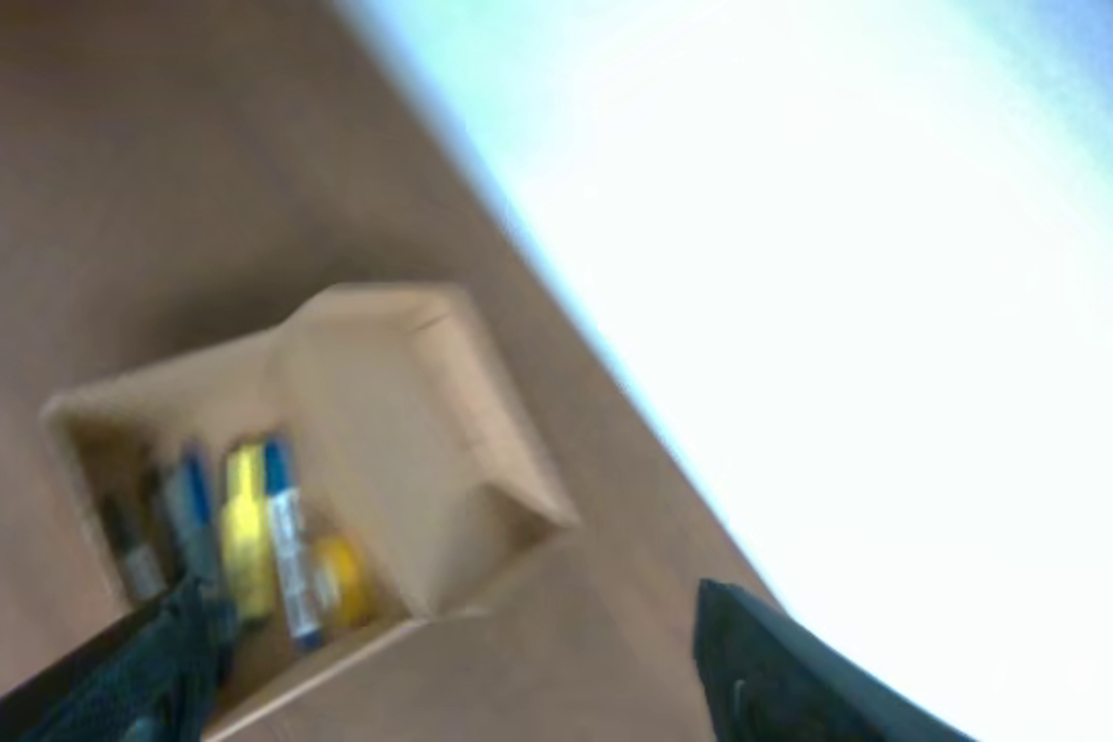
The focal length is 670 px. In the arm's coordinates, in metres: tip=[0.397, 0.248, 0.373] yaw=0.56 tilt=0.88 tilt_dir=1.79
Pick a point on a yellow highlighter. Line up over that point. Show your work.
Yellow highlighter: pixel (244, 524)
Where the gripper would land: (236, 630)
Error right in the image ≈ -0.004 m
Error up in the image ≈ 0.065 m
Image right, in the arm's axes = (cos(yaw), sin(yaw)) = (cos(0.56), sin(0.56)) = (0.847, 0.531)
Image up, in the arm's axes = (-sin(yaw), cos(yaw)) = (-0.531, 0.847)
Move = error right × image right + error up × image up = -0.004 × (0.847, 0.531) + 0.065 × (-0.531, 0.847) = (-0.038, 0.053) m
Target = tip + move = (0.397, 0.248) + (-0.038, 0.053) = (0.359, 0.301) m
Length of the move = √((-0.038)² + 0.053²) = 0.065 m
Already lined up (within 0.02 m)? 0.065 ≥ 0.02, so no
